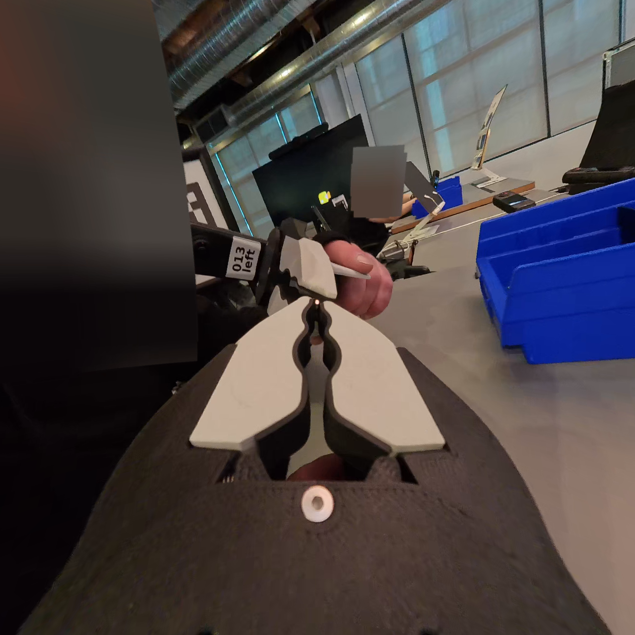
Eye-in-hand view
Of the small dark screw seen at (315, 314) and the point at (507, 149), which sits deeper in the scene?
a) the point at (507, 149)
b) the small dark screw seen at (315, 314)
a
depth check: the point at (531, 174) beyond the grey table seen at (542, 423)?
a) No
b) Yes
b
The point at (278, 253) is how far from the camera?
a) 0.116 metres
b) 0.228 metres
b
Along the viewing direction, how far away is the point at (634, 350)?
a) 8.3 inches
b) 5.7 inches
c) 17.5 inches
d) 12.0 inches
a
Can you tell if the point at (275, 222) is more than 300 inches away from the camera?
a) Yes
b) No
b
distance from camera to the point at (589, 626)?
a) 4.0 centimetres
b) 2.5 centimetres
a
